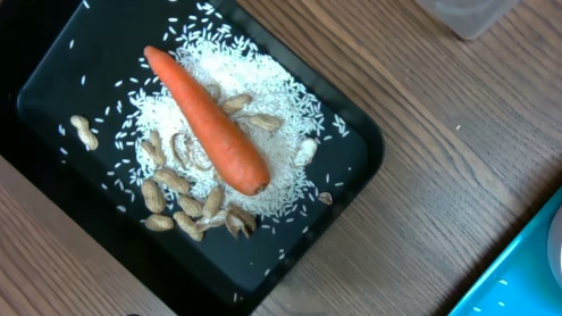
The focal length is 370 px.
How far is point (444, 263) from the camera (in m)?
0.270
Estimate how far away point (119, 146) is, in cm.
28.2
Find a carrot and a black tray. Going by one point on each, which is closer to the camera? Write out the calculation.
Carrot: pixel (207, 118), depth ≈ 24.3 cm
Black tray: pixel (304, 243), depth ≈ 27.5 cm
Comparison: 24.3 < 27.5
Closer: carrot
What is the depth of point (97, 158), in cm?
28.6
